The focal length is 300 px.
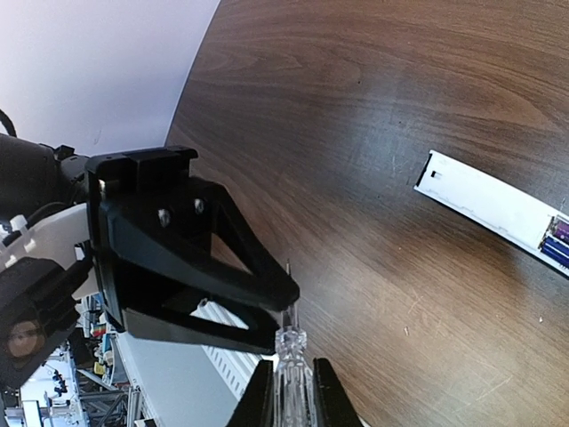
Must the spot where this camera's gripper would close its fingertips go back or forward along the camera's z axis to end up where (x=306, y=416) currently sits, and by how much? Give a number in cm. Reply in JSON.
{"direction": "back", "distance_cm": 3.2}

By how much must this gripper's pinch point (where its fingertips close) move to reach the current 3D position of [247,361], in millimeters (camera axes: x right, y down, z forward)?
(-51, 124, 236)

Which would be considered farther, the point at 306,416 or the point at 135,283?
the point at 135,283

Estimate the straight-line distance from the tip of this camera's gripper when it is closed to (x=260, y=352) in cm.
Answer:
2.9

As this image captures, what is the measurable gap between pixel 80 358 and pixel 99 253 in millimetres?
3852

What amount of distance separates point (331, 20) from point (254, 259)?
0.966 ft

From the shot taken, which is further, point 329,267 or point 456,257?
point 329,267

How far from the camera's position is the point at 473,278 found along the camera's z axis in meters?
0.175

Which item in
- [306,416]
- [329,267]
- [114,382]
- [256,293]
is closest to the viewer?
[306,416]

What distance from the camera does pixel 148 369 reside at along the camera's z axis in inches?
22.54

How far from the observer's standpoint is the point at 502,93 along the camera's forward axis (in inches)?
6.53

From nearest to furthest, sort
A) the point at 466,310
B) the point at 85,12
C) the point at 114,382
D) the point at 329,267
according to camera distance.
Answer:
the point at 466,310 → the point at 329,267 → the point at 85,12 → the point at 114,382

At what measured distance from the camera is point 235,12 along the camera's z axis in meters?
0.460

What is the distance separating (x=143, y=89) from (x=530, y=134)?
2.133 feet

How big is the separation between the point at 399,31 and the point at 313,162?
15.3 centimetres

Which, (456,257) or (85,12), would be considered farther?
(85,12)

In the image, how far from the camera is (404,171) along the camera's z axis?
22.2 centimetres

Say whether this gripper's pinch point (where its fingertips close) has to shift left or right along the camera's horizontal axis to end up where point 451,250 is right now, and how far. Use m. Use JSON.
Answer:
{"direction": "right", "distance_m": 0.112}

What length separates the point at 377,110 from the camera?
0.799 ft

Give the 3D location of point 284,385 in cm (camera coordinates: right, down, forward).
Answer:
(-0.1, 4.8, 7.4)

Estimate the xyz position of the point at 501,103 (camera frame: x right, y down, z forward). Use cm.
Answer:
(15.0, -7.6, 16.7)

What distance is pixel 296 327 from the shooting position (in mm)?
109

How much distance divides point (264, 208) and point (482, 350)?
0.838 feet

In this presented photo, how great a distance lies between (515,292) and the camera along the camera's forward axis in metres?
0.152

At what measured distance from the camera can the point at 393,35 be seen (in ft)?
0.769

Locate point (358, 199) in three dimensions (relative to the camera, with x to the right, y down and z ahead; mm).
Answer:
(59, -10, 250)

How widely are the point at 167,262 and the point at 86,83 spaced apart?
23.18 inches
